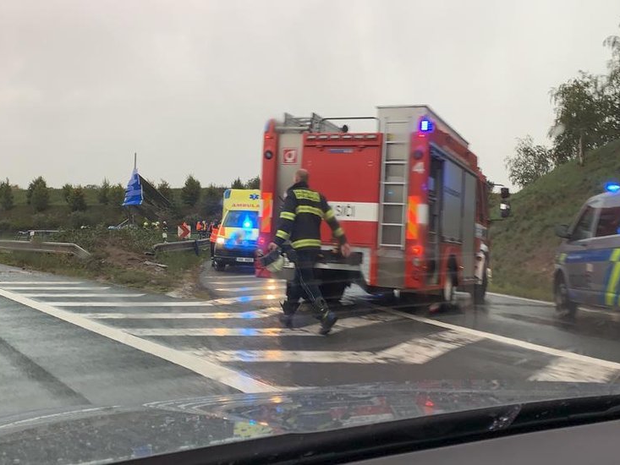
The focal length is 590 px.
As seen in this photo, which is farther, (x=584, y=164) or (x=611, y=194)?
(x=584, y=164)

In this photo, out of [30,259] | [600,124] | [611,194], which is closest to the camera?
[611,194]

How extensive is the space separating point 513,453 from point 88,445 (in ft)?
4.83

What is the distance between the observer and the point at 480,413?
92.3 inches

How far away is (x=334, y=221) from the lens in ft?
26.0

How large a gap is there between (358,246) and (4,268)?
12158 mm

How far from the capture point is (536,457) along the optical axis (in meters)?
2.06

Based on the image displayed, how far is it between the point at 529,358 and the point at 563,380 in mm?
1126

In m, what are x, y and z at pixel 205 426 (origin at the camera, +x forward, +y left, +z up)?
(2.20, 0.39, -0.72)

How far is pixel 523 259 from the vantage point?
2818 cm

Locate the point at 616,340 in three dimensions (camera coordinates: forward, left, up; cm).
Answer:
(777, -403, -142)

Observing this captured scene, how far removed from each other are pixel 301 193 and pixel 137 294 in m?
5.07

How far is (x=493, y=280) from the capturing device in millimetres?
22141

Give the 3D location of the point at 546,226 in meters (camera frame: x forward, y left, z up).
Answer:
(30.63, -12.29, 0.33)

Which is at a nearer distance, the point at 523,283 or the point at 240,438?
the point at 240,438

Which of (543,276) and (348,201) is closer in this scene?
(348,201)

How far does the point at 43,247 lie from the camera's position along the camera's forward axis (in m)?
17.1

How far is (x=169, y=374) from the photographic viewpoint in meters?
5.43

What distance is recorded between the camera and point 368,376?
5.51 m

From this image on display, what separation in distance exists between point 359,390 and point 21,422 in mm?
1634

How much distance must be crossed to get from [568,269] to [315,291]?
15.8 feet

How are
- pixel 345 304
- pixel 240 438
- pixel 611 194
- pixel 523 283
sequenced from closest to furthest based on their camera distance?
pixel 240 438
pixel 611 194
pixel 345 304
pixel 523 283

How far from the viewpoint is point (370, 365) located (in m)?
6.00
